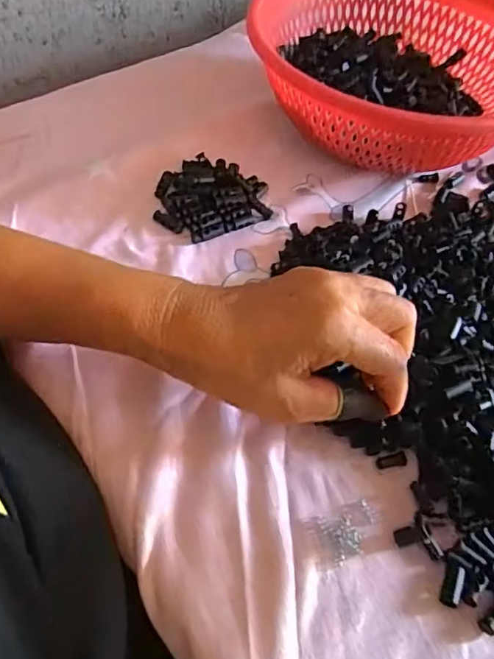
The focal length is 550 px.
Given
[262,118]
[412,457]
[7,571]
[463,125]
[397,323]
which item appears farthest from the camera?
[262,118]

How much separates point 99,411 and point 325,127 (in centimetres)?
26.8

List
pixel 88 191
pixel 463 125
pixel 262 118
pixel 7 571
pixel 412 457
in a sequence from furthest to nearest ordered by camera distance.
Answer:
pixel 262 118
pixel 88 191
pixel 463 125
pixel 412 457
pixel 7 571

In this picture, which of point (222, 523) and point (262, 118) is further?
point (262, 118)

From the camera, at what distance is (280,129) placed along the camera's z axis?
0.48 m

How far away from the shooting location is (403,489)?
0.32 metres

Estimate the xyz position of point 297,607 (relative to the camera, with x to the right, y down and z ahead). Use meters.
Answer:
(0.024, 0.135, 0.283)

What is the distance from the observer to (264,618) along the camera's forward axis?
0.913 ft

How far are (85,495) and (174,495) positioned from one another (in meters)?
0.05

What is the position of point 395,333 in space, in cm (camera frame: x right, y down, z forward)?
(7.9, 0.1, 29.5)

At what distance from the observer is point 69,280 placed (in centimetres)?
28.2

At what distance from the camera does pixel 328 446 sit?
331 millimetres

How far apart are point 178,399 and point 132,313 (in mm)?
81

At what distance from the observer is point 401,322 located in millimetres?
293

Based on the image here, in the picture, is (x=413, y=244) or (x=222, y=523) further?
(x=413, y=244)

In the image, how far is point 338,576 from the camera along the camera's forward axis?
0.29 m

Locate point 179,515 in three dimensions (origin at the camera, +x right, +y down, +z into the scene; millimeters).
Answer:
(-36, 97, 300)

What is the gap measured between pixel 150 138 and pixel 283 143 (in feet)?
0.38

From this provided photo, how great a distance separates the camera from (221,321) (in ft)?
0.89

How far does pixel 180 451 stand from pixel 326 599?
0.10 metres

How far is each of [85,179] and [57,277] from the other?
0.583 ft

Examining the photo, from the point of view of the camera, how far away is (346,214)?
42.8 centimetres

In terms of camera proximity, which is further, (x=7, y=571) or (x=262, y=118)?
(x=262, y=118)
